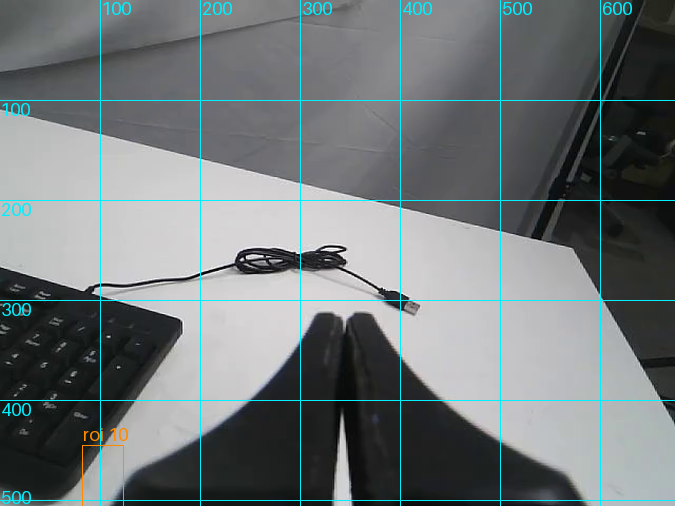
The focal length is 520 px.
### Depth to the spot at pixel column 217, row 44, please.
100.7 cm

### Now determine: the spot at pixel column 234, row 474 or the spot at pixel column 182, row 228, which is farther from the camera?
The spot at pixel column 182, row 228

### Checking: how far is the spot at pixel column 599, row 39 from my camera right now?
93.3 cm

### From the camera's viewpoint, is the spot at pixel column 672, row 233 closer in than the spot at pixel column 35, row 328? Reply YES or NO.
NO

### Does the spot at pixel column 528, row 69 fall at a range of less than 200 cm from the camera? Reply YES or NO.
YES

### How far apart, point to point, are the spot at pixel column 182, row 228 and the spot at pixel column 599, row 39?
81.5 cm

